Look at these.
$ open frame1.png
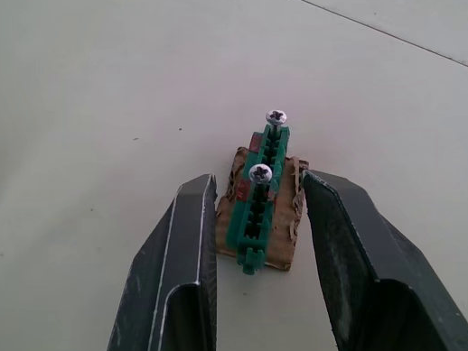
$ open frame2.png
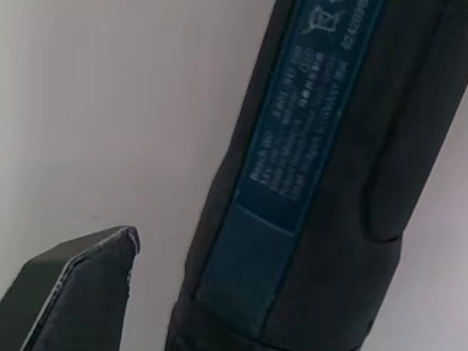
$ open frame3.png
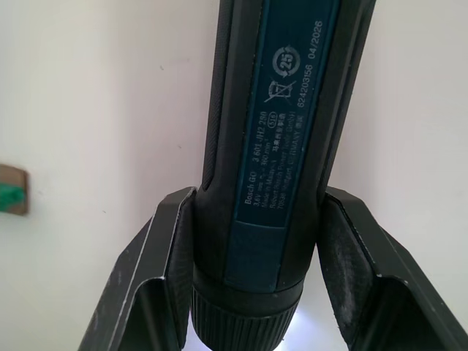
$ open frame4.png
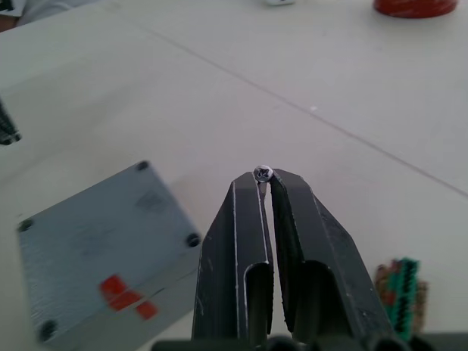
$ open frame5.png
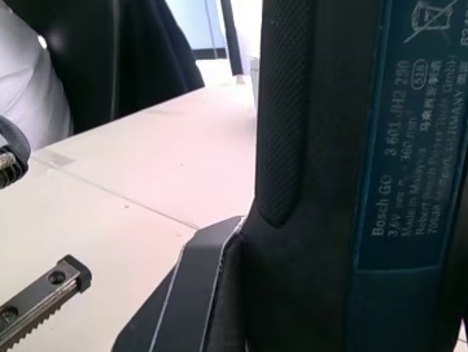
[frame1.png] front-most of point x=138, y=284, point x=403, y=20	point x=138, y=284
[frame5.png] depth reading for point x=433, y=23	5.9 centimeters
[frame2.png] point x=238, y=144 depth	9.9 centimeters
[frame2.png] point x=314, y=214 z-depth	9.0 centimeters
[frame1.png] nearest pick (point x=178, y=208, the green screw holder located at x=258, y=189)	point x=178, y=208
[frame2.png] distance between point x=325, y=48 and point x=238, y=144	2.3 centimeters
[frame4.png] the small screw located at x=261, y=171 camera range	9.6 centimeters
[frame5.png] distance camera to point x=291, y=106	6.7 centimeters
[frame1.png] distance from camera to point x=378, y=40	17.5 centimeters
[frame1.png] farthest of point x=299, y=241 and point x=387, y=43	point x=387, y=43
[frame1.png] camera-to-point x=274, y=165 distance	11.7 centimeters
